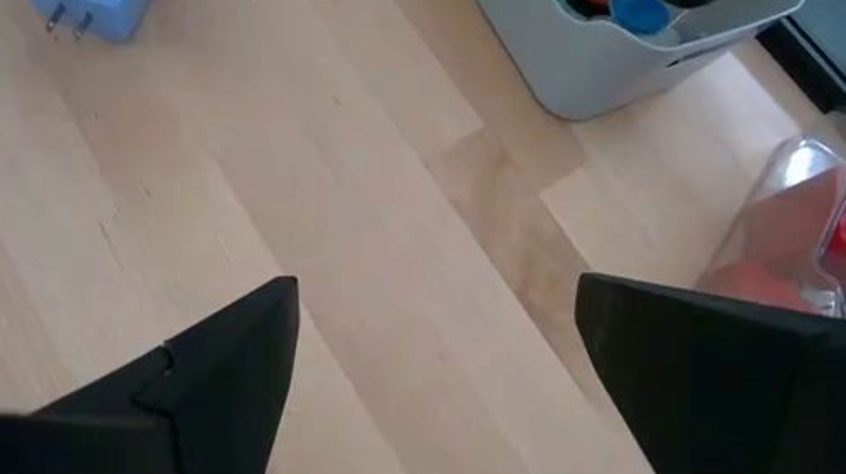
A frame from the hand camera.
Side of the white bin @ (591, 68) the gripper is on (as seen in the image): left
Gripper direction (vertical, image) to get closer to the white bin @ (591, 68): up.
